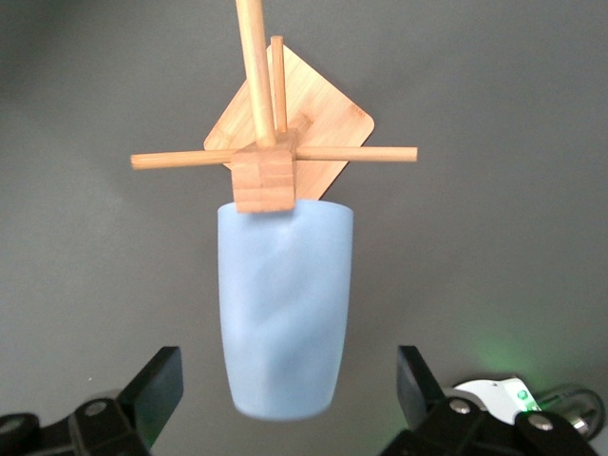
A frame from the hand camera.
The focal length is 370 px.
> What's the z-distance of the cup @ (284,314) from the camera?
0.174 m
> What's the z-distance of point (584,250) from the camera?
0.526 m
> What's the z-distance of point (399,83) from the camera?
0.455 m
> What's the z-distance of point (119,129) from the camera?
0.464 m
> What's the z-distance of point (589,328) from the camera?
0.562 m
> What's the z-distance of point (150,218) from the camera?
0.500 m
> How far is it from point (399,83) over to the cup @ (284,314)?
0.380 m
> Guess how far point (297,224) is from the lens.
0.172 m
